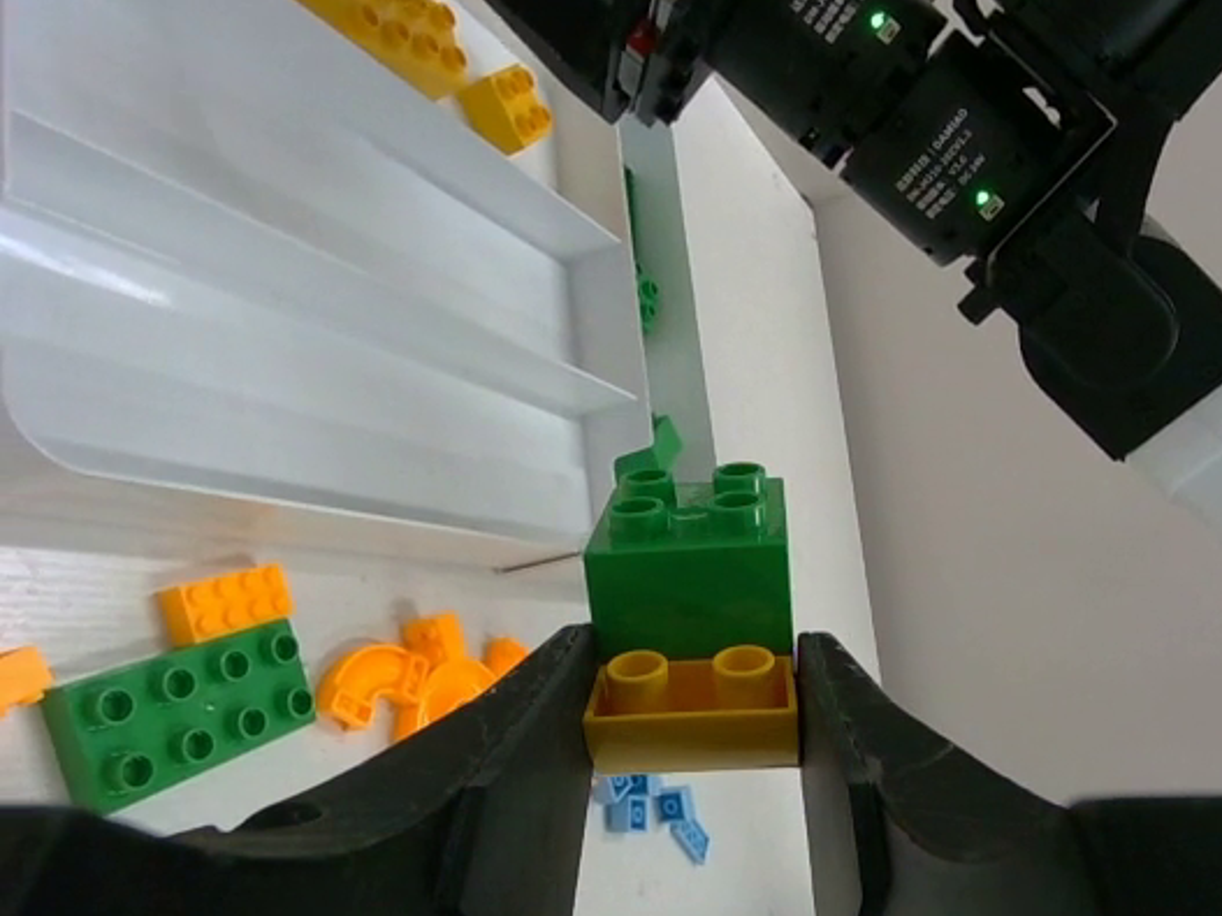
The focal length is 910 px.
The green brick at (x=685, y=557) sits, compared with the flat green plate at (x=184, y=710), to the right in the photo.
the depth move for the yellow brick at (x=689, y=710) to reach the white tray at (x=281, y=328), relative to the camera, is farther
In image terms, the vertical direction the white tray at (x=281, y=328) must move to reach the green brick at (x=685, y=557) is down.
Horizontal move in the image needed to bring the white tray at (x=281, y=328) to the green brick at (x=685, y=557): right.
Pushing the yellow brick at (x=689, y=710) to the flat green plate at (x=184, y=710) moves it, in depth from the camera, farther
Along the image's vertical axis, the green brick at (x=685, y=557) is displaced from the flat green plate at (x=184, y=710) in this direction: up.
If the flat green plate at (x=184, y=710) were picked up and set down at the yellow brick at (x=689, y=710), it would have traveled across the image to the right.
